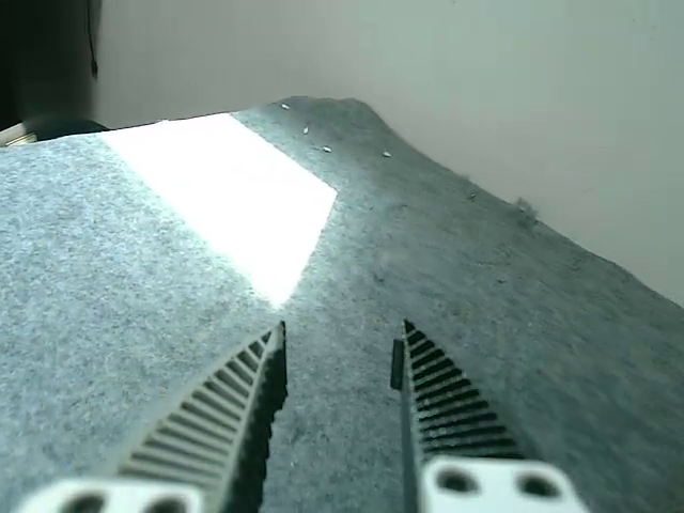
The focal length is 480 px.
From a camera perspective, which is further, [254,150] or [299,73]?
[299,73]

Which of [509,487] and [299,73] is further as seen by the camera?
[299,73]

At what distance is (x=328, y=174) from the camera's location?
1.483 ft

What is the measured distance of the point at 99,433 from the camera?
0.707 feet

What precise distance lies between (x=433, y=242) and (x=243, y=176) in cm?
17.2

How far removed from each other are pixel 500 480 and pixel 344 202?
355 millimetres

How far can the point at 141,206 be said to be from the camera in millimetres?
349

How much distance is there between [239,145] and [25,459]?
321 mm

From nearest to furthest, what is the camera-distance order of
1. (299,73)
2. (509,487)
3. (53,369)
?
(509,487)
(53,369)
(299,73)

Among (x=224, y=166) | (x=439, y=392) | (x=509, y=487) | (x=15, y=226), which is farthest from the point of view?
(x=224, y=166)

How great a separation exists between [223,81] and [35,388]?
630 mm

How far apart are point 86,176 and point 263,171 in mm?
140

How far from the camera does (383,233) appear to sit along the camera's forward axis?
0.40 m

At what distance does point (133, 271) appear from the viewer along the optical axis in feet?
0.98

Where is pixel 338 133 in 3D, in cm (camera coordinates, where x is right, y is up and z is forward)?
(-0.2, 13.8, 52.4)

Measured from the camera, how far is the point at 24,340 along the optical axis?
9.57 inches

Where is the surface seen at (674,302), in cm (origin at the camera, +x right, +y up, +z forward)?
(29.1, -3.7, 41.9)

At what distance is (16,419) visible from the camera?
212 mm

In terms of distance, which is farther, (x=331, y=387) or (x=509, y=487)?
(x=331, y=387)

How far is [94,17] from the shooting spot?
980mm

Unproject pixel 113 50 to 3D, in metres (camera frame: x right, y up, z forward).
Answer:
(-0.453, 0.418, 0.967)

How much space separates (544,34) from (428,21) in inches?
4.79

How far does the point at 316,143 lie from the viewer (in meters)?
0.50
